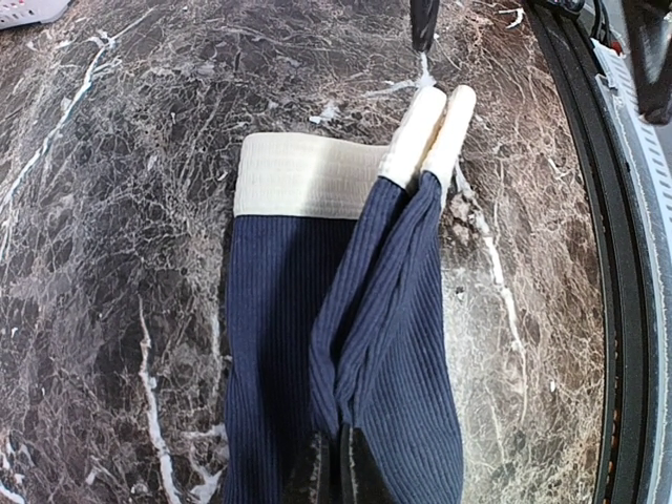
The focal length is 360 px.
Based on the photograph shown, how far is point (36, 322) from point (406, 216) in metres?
0.17

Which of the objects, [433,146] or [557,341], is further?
[557,341]

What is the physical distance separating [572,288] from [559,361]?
42mm

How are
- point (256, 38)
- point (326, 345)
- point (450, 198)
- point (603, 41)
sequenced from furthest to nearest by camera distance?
point (603, 41)
point (256, 38)
point (450, 198)
point (326, 345)

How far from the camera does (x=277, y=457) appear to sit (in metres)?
0.12

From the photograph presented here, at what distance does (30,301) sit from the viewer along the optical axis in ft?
0.45

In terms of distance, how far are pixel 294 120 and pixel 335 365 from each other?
132 millimetres

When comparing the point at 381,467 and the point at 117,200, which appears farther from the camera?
the point at 117,200

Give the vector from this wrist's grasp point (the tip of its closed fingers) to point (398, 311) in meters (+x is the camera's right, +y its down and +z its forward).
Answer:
(0.018, -0.037, 0.009)

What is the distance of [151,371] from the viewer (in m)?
0.14

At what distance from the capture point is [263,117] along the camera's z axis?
0.18m

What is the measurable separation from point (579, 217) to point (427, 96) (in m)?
0.15

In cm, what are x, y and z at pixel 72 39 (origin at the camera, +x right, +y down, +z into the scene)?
(-19.3, -16.2, 19.2)

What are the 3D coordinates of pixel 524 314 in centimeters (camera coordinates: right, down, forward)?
(9.8, 3.0, 16.0)

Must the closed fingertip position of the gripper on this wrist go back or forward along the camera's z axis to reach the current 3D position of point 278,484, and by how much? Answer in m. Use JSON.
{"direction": "forward", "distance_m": 0.023}

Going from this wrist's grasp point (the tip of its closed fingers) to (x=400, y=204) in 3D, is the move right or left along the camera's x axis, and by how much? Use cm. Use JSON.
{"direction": "right", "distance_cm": 1.9}

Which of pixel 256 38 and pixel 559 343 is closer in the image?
pixel 559 343

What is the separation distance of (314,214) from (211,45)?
143 mm

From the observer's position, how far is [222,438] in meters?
0.13

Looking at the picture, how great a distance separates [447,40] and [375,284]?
0.697 feet

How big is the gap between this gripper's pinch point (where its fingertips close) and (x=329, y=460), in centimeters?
1.5

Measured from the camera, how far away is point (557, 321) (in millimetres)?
160

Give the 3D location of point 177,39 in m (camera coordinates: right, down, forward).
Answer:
(-0.098, -0.141, 0.195)

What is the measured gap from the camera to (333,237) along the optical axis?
5.70 inches

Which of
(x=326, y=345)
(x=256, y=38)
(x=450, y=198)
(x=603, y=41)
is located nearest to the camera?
(x=326, y=345)

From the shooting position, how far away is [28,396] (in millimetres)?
123

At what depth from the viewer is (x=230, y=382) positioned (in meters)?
0.13
